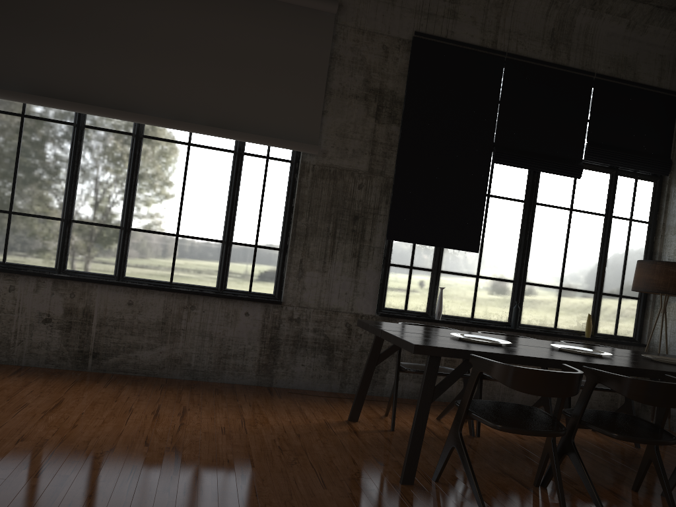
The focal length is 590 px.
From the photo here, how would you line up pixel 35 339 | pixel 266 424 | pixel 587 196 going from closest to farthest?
pixel 266 424
pixel 35 339
pixel 587 196

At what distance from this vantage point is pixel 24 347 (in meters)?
6.20

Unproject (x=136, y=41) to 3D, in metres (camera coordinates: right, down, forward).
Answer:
(-2.17, -2.49, 6.31)

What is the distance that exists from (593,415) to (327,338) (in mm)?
3203

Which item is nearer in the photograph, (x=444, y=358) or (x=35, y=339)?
(x=35, y=339)

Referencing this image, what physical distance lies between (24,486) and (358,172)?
4778 millimetres

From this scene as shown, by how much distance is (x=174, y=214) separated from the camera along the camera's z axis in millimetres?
6585

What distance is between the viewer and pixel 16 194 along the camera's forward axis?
245 inches

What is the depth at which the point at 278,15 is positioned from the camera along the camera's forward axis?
6.60 meters

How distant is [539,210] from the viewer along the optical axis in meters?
7.56

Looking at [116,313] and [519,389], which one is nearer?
[519,389]

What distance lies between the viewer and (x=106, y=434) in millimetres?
4398

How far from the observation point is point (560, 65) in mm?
7442

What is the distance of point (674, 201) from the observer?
7753 mm

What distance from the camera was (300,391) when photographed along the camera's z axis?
22.2 ft

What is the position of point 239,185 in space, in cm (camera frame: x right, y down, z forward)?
(-113, -100, 673)

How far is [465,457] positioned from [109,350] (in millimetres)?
4131

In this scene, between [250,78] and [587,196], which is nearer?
[250,78]

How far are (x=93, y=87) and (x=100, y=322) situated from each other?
8.25ft

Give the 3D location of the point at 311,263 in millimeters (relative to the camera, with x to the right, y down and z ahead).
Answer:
(-305, -101, 6840)

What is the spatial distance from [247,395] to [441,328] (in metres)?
2.20

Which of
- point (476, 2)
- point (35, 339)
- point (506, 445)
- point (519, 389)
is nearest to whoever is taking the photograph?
point (519, 389)

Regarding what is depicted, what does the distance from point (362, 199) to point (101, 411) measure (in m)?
3.66
